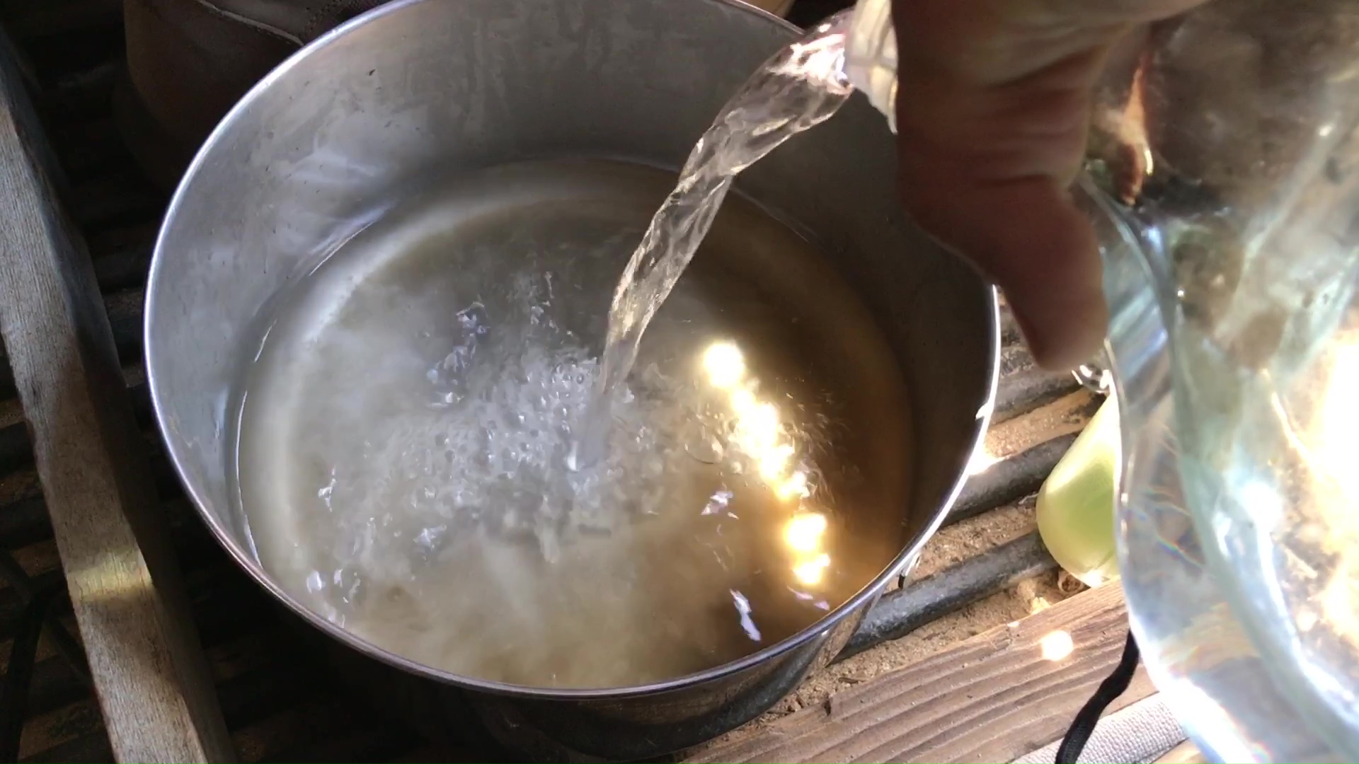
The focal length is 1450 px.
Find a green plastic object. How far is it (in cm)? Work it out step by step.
Position in the image: (1085, 501)
Opposite edges: (1075, 575), (1105, 400)
Size in the image = sqrt((1105 - 1075)**2 + (575 - 400)**2) = 178 px
Actual size ~ 5.5 cm
Depth = focal length * actual size / size in the image = 1450 * 5.5 / 178 = 44.8 cm
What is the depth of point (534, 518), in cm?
46.0
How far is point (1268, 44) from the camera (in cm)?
32.0
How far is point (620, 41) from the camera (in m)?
0.50
